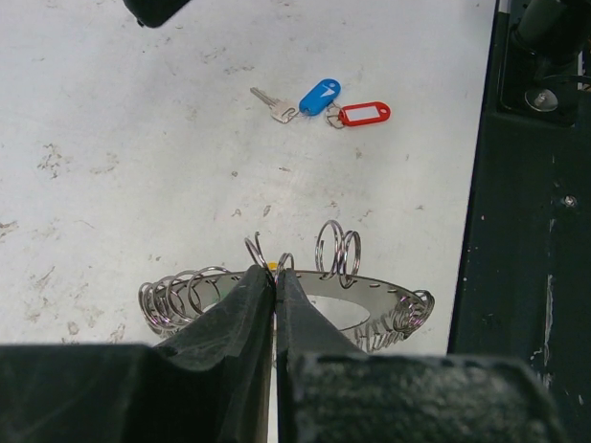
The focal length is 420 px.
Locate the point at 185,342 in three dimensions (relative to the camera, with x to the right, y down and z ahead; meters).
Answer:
(-0.021, 0.023, 0.079)

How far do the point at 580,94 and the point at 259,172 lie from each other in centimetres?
31.8

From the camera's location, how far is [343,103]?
390mm

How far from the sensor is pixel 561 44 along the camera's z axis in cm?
38.3

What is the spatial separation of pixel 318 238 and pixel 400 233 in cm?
6.6

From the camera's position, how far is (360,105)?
38.6cm

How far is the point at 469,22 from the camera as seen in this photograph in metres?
0.45

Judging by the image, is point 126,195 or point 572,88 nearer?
point 126,195

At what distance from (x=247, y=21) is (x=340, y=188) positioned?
0.22 meters

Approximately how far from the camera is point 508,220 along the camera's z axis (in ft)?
1.11

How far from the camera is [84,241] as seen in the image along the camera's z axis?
1.052 ft

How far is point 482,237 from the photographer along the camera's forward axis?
0.33 m

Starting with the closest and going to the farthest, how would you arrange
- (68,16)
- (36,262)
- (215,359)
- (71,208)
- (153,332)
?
1. (215,359)
2. (153,332)
3. (36,262)
4. (71,208)
5. (68,16)

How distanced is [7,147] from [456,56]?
17.07 inches

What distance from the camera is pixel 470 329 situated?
11.73 inches

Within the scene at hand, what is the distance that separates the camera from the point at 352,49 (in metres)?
0.42

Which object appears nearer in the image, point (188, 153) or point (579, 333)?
point (579, 333)

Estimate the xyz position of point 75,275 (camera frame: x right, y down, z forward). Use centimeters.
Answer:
(-16.7, 4.1, 30.8)

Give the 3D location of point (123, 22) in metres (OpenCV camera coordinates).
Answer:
(-0.182, -0.210, 0.433)

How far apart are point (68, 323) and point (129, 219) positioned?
9.0 cm

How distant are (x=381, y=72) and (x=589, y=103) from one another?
19.7 cm

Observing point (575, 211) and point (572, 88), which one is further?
point (572, 88)

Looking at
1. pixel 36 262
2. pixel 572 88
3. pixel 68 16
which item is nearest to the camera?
pixel 36 262
